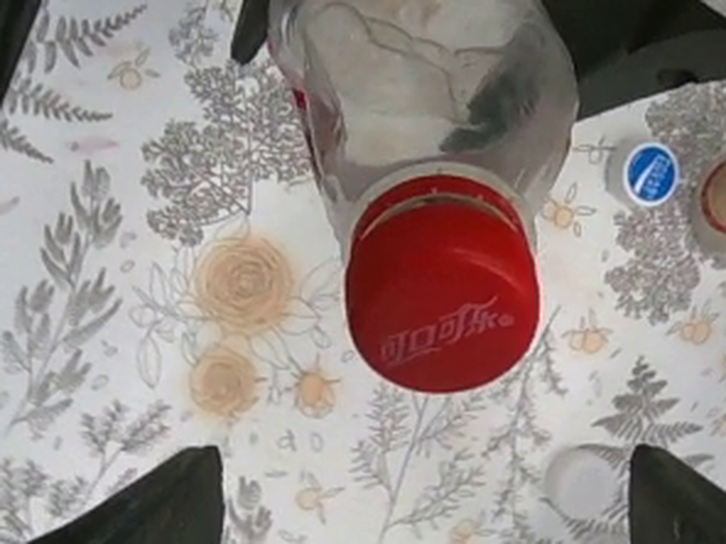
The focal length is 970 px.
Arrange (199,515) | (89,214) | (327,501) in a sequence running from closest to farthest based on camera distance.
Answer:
(199,515) < (89,214) < (327,501)

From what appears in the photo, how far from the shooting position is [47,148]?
376mm

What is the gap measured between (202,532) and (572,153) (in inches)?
13.11

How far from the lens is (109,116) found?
1.251 feet

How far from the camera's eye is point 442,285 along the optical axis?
0.140 metres

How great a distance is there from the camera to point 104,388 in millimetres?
391

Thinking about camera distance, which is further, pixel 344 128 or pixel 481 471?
pixel 481 471

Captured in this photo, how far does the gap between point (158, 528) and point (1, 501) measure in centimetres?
30.0

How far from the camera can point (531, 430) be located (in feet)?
1.454

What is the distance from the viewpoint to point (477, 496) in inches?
17.29

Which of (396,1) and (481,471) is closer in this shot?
(396,1)

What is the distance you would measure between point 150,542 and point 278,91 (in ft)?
0.995

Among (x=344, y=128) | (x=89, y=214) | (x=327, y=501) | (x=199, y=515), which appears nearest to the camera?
(x=199, y=515)

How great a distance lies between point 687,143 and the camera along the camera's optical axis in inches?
17.70

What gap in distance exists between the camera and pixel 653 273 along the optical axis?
45.2 centimetres

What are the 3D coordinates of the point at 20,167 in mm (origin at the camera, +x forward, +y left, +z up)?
(375, 128, 38)

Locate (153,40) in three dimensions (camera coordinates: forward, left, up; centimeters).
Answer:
(38.3, 8.0, 8.8)

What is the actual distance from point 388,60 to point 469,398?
0.896 ft

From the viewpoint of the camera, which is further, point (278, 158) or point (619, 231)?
point (619, 231)

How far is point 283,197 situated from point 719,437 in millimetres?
251

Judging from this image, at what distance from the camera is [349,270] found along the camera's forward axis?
0.150 meters

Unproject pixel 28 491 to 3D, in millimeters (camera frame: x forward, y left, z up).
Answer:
(387, 133, -88)
